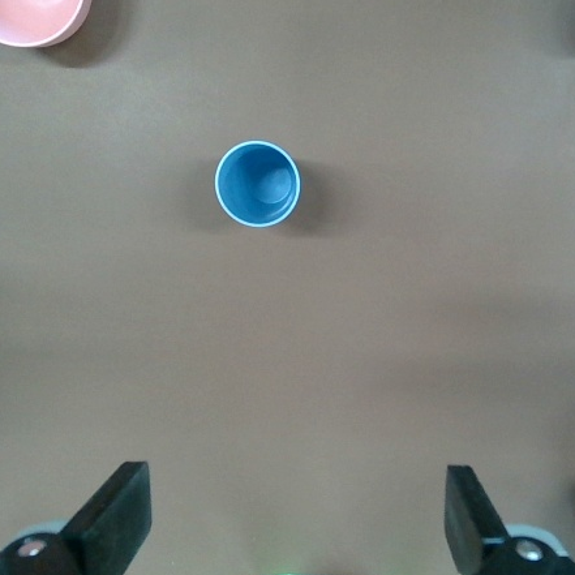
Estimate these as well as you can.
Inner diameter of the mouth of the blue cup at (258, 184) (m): 0.072
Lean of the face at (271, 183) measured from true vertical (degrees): 87
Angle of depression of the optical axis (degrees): 76
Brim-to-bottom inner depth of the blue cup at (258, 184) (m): 0.102
